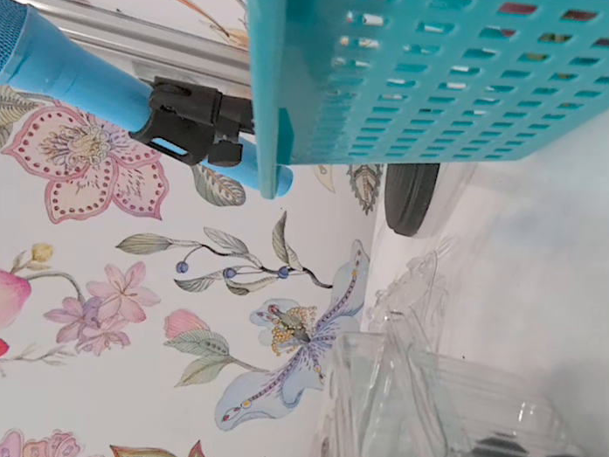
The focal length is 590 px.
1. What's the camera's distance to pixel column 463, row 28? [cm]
roughly 12.1cm
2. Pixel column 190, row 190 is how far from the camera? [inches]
roughly 28.2in
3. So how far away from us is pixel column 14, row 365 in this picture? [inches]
roughly 26.1in
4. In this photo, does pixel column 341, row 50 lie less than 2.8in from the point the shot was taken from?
no
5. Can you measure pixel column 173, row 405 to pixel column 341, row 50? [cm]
roughly 58.8cm
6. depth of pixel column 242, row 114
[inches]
roughly 17.4in
